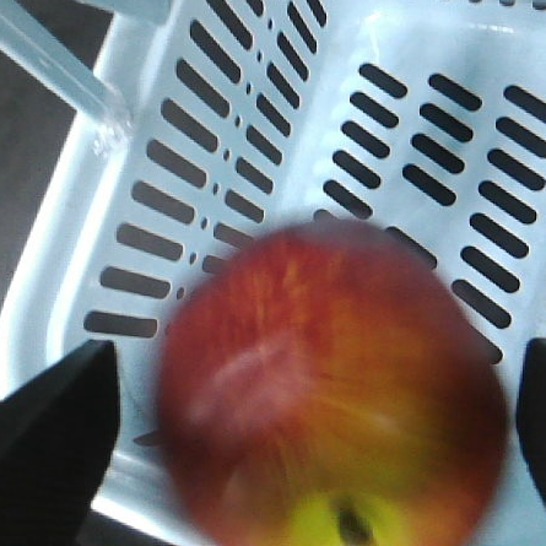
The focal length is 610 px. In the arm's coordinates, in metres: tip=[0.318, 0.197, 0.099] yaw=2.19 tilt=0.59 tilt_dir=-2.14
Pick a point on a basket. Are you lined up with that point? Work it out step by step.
Basket: at (64, 276)
Spot straight below the gripper: (319, 389)
Offset right in the image ≈ -0.089 m
Offset up in the image ≈ 0.028 m
Image right, in the arm's axes = (cos(yaw), sin(yaw)) = (cos(2.19), sin(2.19)) = (-0.580, 0.814)
Image up, in the arm's axes = (-sin(yaw), cos(yaw)) = (-0.814, -0.580)
Move = offset right × image right + offset up × image up = -0.089 × (-0.580, 0.814) + 0.028 × (-0.814, -0.580) = (0.029, -0.089) m
Target = tip + move = (0.318, 0.197) + (0.029, -0.089) = (0.347, 0.108) m
Distance to move = √(0.029² + (-0.089)²) = 0.094 m
Lined up (within 0.02 m)? 0.094 ≥ 0.02, so no
